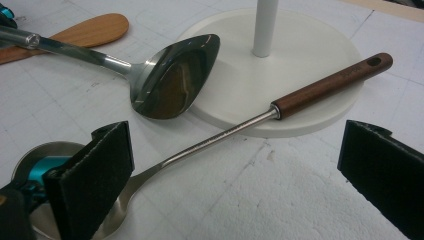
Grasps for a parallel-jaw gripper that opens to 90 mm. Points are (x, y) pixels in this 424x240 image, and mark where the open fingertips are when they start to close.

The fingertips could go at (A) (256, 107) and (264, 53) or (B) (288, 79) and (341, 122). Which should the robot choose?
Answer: B

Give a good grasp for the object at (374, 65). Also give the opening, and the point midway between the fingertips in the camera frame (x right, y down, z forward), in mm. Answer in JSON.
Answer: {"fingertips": [[294, 87], [323, 115]], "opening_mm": 37, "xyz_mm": [83, -16, 188]}

